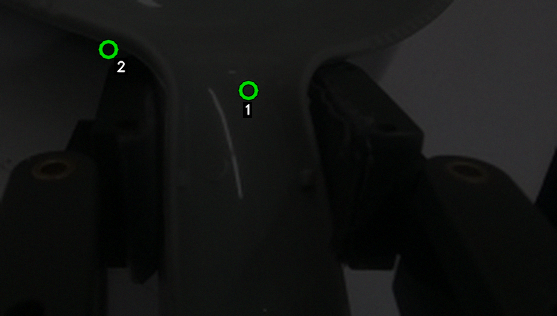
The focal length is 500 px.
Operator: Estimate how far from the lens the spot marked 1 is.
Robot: The depth is 9.8 centimetres.
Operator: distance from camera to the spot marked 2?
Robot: Roughly 10.6 centimetres.
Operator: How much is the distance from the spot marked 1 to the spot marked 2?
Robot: Looks like 3.4 centimetres.
